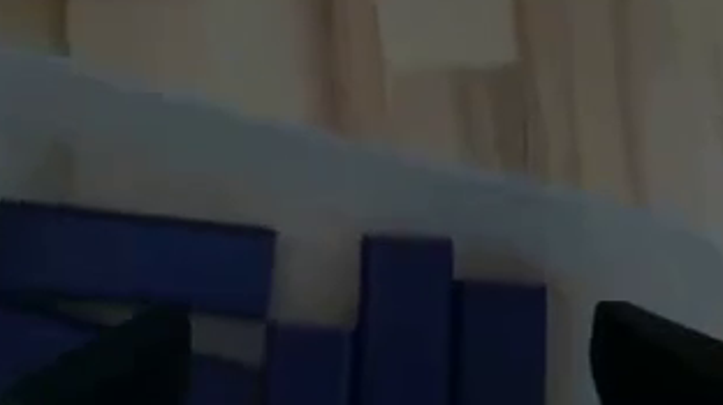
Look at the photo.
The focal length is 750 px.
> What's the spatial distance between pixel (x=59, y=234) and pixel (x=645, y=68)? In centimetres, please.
About 17.9 centimetres.
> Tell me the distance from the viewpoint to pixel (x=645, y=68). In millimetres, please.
About 234 millimetres.
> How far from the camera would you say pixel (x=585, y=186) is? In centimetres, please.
About 22.7 centimetres.
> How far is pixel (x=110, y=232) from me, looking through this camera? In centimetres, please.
About 20.0 centimetres.
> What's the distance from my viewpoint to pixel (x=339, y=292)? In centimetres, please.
About 21.7 centimetres.
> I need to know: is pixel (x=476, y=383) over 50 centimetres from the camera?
No.
